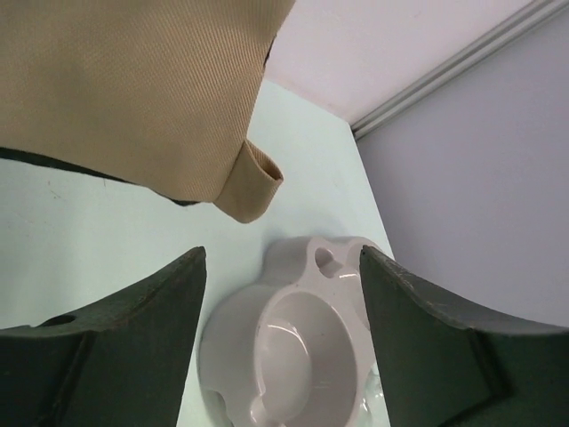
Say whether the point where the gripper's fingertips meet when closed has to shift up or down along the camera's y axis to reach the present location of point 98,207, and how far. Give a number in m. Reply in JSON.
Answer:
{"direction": "up", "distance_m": 0.024}

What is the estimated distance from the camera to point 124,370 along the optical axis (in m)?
0.074

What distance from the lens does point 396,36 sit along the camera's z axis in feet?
1.773

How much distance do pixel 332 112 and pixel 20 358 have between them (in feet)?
2.246

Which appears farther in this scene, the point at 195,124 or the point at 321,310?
the point at 321,310

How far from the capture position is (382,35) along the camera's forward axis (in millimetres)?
530

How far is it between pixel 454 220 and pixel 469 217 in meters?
0.025

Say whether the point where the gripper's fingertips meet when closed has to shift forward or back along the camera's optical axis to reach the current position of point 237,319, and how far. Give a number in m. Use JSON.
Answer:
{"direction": "forward", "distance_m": 0.139}

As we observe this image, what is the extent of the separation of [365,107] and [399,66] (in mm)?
109

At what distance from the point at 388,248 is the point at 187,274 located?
0.536 m

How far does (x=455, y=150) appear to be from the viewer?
2.032 feet

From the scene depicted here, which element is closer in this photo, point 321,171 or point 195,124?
point 195,124

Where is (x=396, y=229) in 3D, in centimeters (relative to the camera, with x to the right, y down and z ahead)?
(21.2, 2.7, 67.8)

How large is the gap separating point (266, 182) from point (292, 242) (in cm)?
26.5

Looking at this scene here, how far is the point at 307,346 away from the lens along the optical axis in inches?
14.42

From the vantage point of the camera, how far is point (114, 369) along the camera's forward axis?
69mm

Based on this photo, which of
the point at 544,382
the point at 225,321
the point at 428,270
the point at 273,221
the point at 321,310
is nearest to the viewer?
the point at 544,382

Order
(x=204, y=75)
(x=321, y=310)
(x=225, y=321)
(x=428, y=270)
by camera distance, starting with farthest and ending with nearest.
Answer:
(x=428, y=270)
(x=321, y=310)
(x=225, y=321)
(x=204, y=75)

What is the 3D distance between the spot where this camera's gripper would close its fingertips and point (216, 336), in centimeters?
17.0

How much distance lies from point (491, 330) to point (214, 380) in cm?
25.2

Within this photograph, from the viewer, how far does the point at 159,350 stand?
0.307 ft

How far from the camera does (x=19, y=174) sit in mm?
241

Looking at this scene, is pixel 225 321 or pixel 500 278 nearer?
pixel 225 321

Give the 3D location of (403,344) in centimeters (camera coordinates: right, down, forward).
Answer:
(3.2, 3.5, 9.5)

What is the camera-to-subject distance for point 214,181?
0.407 feet

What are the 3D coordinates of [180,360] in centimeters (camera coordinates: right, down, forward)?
(-3.5, 4.7, 11.2)

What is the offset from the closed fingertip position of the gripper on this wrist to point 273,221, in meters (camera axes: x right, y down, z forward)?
(-0.015, -0.012, 0.269)
